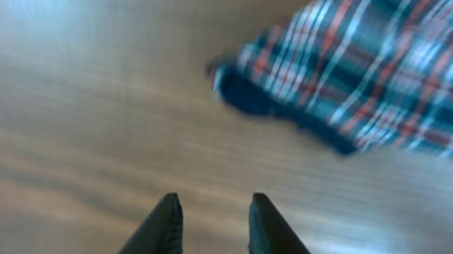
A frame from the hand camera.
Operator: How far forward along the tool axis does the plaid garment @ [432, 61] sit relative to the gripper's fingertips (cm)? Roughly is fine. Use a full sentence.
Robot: Ignoring sideways offset, the plaid garment @ [432, 61] is ahead of the fingertips along the tool axis by 23 centimetres.
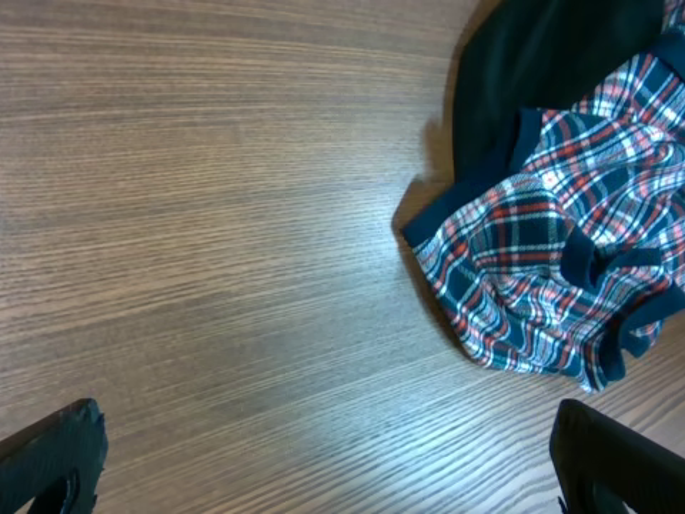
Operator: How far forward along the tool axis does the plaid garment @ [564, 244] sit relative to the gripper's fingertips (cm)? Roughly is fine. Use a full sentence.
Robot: Ignoring sideways offset, the plaid garment @ [564, 244] is ahead of the fingertips along the tool axis by 23 centimetres.
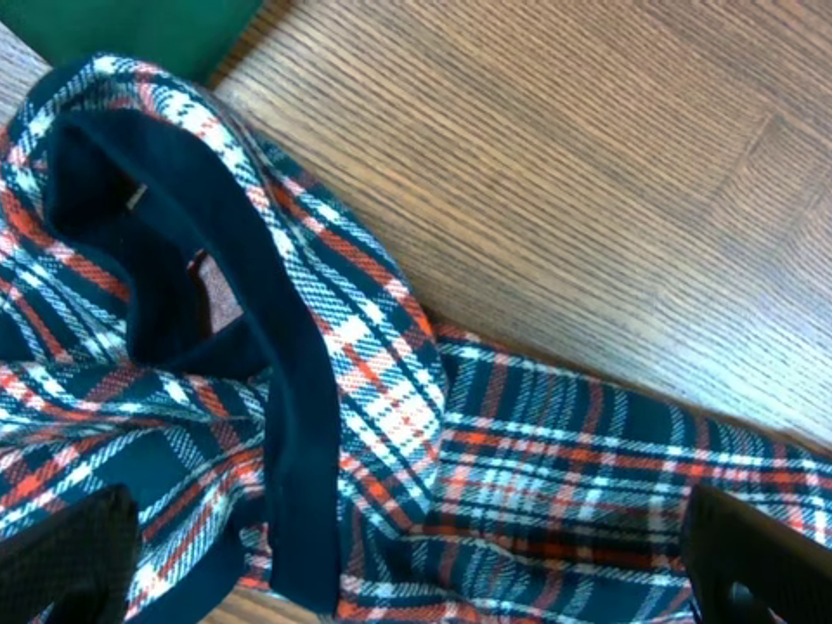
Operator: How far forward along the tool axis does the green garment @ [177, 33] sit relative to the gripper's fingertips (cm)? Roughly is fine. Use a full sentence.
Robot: Ignoring sideways offset, the green garment @ [177, 33] is ahead of the fingertips along the tool axis by 10 centimetres.
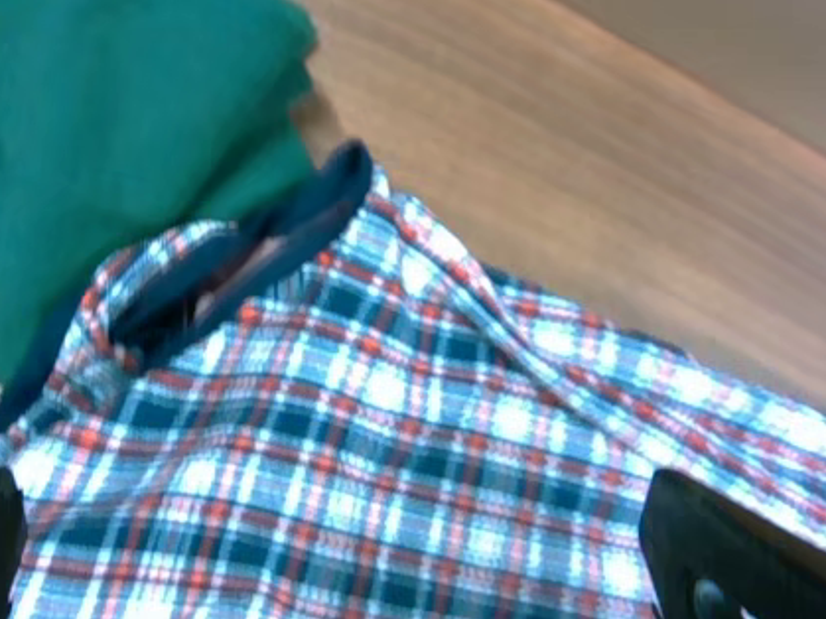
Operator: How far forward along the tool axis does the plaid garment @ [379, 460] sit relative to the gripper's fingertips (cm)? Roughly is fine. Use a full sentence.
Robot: Ignoring sideways offset, the plaid garment @ [379, 460] is ahead of the fingertips along the tool axis by 20 centimetres.
